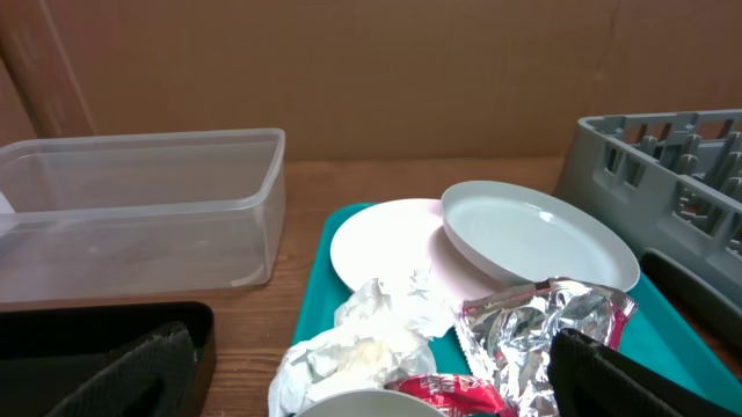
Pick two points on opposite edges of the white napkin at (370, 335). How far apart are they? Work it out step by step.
True size ~ 11.8 cm
Edges: (282, 361), (453, 311)
Size in pixels = sqrt((453 - 282)**2 + (361 - 311)**2) = 178 px
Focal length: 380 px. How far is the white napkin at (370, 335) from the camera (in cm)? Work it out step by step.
Depth = focal length * true size / size in pixels = 380 * 11.8 / 178 = 25.2 cm
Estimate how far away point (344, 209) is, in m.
0.447
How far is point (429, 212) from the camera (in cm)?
43.8
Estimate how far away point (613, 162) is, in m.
0.406
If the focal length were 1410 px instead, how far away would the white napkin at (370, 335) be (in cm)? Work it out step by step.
Depth = focal length * true size / size in pixels = 1410 * 11.8 / 178 = 93.5 cm
